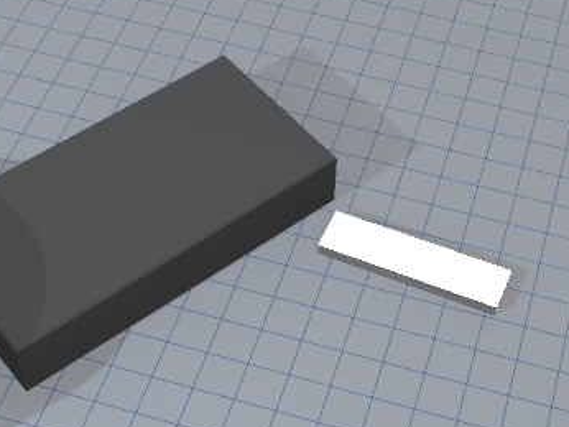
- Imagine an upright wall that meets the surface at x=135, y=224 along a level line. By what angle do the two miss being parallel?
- 90 degrees
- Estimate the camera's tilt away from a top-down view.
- 39 degrees
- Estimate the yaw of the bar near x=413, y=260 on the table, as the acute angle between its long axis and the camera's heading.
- 67 degrees
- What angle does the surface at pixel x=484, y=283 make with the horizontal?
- 0 degrees
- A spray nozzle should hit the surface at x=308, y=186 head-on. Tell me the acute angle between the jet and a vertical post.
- 89 degrees
